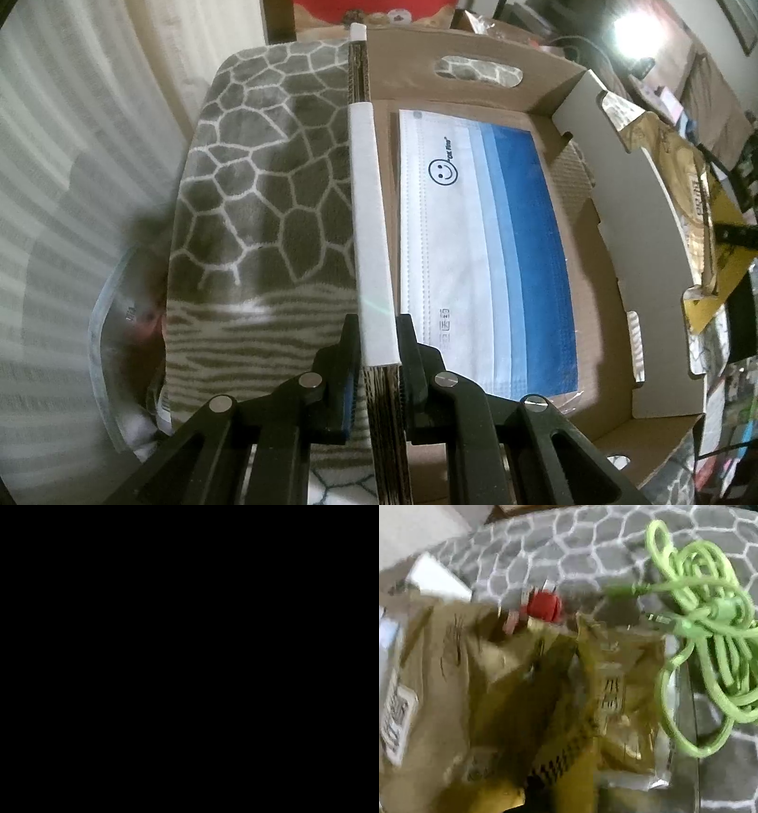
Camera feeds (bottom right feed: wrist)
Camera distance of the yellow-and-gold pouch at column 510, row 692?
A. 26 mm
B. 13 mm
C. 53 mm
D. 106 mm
D
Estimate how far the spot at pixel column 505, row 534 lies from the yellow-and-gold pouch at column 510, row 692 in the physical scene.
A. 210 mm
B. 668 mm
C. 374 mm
A
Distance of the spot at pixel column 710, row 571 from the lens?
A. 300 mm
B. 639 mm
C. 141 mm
C
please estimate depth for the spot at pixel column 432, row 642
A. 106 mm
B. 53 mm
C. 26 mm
A
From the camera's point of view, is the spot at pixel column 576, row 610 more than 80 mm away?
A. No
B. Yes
B
